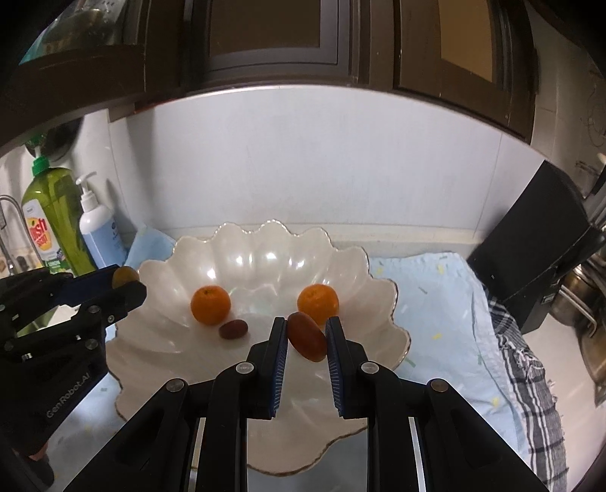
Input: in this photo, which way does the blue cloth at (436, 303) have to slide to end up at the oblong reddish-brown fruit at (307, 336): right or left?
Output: left
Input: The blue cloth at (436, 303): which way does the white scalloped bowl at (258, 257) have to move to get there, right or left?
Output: right
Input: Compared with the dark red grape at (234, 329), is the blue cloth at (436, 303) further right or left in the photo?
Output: right
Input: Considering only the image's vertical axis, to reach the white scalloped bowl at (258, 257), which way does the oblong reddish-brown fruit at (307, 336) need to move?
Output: up
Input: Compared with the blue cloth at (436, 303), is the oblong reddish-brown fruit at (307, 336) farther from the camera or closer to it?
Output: closer
